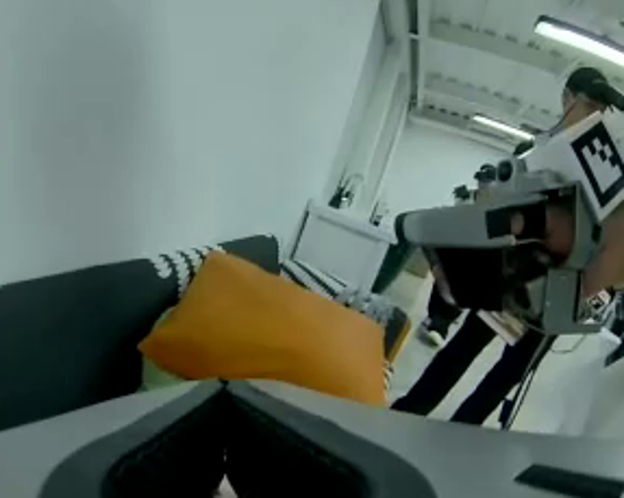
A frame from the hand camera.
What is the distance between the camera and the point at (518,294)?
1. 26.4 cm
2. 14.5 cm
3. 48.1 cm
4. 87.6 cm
1
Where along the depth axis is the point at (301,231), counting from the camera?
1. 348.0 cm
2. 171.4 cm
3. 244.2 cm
2
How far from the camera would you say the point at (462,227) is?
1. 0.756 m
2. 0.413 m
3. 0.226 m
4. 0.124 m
3
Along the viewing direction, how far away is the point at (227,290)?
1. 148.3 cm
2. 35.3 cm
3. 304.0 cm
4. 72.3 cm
4
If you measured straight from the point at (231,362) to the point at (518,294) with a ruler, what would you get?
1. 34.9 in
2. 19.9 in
2
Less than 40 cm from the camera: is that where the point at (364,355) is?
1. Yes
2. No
2
